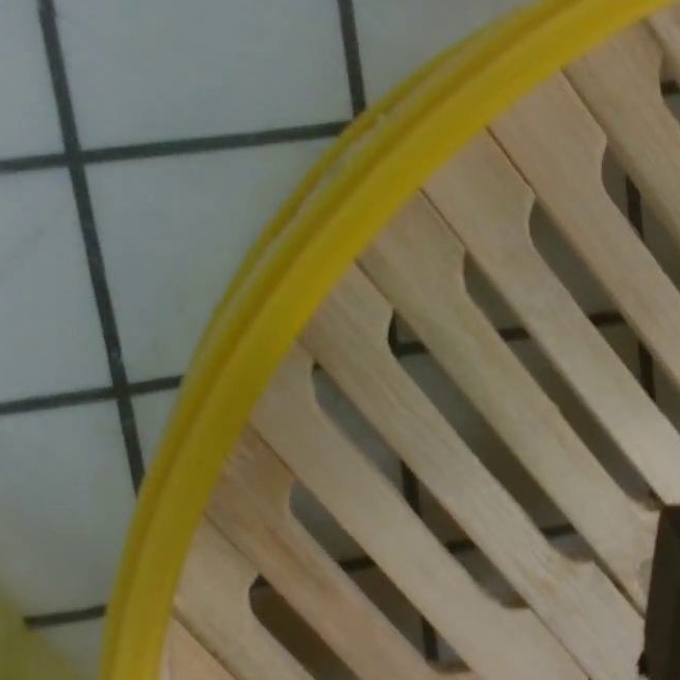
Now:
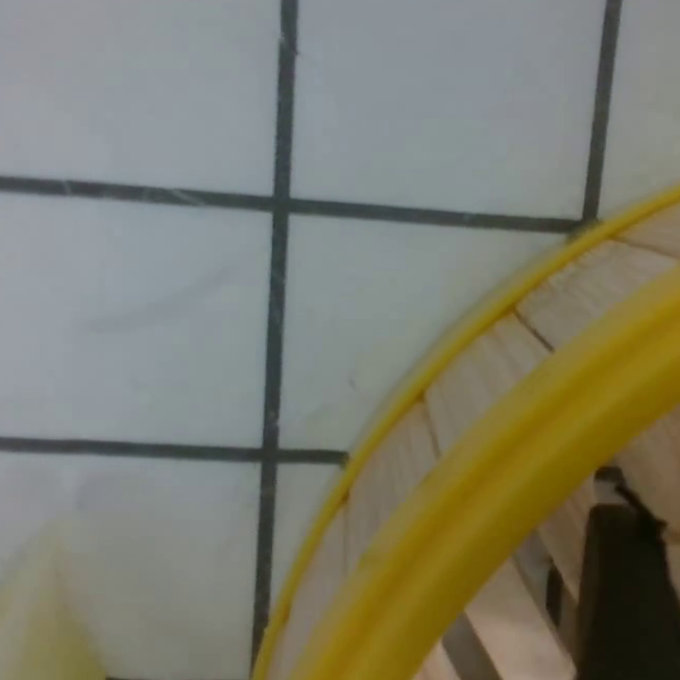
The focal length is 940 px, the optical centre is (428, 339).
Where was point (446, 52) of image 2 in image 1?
out of view
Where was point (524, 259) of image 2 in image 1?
[308, 165]
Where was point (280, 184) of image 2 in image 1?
[68, 138]
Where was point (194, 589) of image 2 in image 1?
[84, 522]
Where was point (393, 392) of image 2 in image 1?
[219, 309]
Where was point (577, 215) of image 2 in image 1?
[349, 116]
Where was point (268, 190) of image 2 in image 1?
[59, 146]
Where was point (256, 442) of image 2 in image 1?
[106, 382]
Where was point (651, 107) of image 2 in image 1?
[391, 5]
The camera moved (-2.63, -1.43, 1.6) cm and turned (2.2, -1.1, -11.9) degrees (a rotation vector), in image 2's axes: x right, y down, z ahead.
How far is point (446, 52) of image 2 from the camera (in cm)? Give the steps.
In image 1: out of view, so can't triangulate
Estimated depth ≈ 14.1 cm
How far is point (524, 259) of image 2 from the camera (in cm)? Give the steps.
In image 1: (308, 165)
Lens distortion: small
With the camera's turn undone = (308, 165) rotated by (-2.2, 1.1, 11.9) degrees = (361, 183)
Disparity in x = 361 - 524 = -163 px
Pixels from centre = 361 - 428 = -67 px
Depth = (focal length * move right - pixels from centre * move ahead) / disparity = (940 * (-2.63) - (-67) * 1.6) / (-163) = (-2472.2 - (-107.2)) / (-163) = -2365 / (-163) = 14.5 cm
